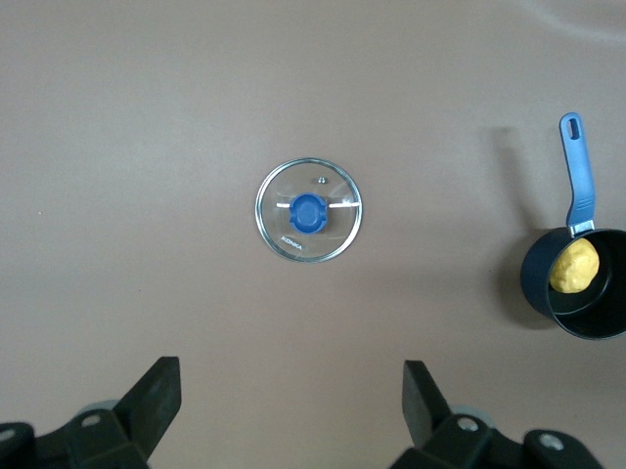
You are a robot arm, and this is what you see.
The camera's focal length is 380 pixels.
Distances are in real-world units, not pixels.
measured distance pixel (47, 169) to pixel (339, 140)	48 cm
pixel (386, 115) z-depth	61 cm
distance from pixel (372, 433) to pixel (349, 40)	67 cm
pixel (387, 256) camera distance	64 cm
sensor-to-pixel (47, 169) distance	61 cm
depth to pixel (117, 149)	61 cm
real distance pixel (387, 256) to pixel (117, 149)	47 cm
